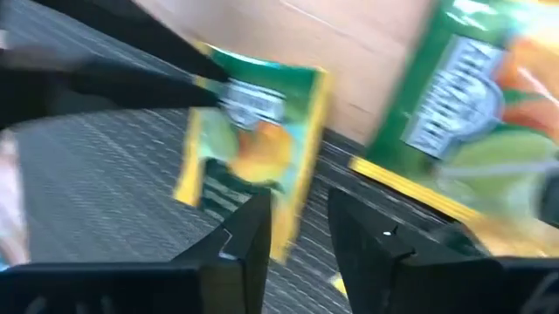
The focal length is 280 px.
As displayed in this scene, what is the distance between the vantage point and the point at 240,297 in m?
0.053

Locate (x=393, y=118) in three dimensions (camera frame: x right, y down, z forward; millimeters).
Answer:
(36, -12, 89)

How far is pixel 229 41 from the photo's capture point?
0.383 feet

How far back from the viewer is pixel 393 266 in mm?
61

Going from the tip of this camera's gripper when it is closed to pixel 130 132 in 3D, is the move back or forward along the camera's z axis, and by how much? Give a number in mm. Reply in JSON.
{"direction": "forward", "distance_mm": 56}

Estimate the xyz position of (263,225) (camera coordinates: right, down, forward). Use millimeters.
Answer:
(-4, 19, 80)

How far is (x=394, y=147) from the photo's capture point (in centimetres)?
9.1

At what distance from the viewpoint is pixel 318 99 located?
0.099 meters

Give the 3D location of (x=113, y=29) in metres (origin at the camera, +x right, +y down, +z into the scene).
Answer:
(-0.049, -0.038, 0.084)

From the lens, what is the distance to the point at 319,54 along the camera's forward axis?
0.099m

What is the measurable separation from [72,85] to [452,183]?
11.9cm

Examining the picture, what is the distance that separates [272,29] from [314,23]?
0.056 ft

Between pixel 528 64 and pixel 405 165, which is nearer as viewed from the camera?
pixel 528 64

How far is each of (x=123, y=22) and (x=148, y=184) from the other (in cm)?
10.7

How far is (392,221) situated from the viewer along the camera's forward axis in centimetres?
7.6

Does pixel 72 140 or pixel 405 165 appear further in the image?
pixel 72 140

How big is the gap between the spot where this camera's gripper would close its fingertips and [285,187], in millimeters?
11

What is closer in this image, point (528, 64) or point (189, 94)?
point (528, 64)

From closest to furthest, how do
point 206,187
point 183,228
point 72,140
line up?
point 206,187 → point 183,228 → point 72,140

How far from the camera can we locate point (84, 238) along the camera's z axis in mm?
236

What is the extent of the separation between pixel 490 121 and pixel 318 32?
0.059 metres

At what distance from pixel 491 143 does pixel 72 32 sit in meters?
0.218

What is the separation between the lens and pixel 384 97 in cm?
9.2

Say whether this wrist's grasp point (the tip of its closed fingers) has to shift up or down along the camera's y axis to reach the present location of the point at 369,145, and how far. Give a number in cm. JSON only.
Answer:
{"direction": "up", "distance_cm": 2.2}

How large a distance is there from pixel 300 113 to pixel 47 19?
0.190 meters

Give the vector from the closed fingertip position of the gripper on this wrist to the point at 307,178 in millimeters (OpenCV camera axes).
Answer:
(1, -10, 3)

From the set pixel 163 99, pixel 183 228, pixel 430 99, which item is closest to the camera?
pixel 430 99
